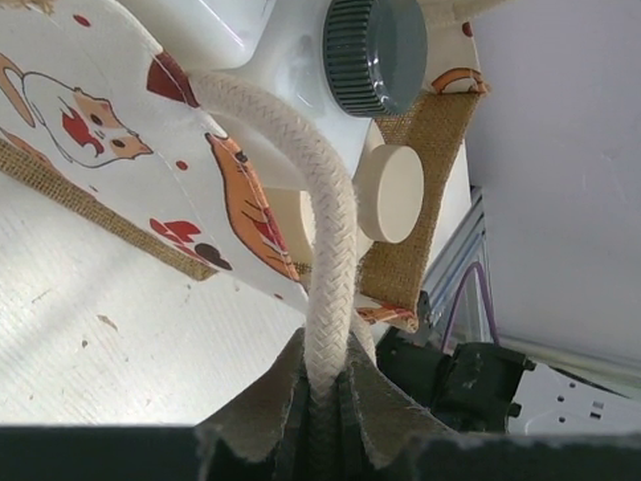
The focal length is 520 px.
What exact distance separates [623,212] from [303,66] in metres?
0.64

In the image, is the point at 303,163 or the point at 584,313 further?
the point at 584,313

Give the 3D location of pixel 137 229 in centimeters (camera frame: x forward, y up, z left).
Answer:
(28.8, 0.6, 10.1)

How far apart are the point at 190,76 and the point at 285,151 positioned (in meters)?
0.03

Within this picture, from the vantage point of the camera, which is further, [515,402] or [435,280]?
[435,280]

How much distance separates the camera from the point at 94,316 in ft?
0.91

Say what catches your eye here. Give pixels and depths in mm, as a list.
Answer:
- cream bottle [391,194]: 207 mm

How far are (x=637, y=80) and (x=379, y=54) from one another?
1.777ft

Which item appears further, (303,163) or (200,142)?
(200,142)

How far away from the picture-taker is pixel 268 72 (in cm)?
13.2

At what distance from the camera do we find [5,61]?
0.473 ft

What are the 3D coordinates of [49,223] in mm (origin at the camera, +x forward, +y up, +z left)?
(251, 8, 130)

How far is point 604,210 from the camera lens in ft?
2.15

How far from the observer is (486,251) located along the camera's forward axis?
0.80m

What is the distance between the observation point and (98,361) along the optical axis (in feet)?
0.92

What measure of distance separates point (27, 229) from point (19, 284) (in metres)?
0.03

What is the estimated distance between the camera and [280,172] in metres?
0.16

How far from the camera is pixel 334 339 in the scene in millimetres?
103
